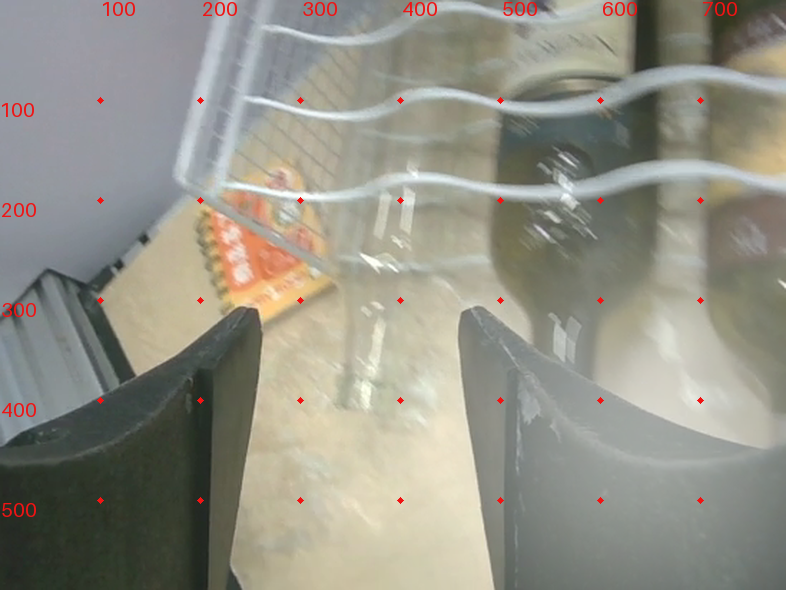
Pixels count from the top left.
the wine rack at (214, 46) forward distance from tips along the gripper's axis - 15.9cm
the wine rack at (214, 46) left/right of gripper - Left
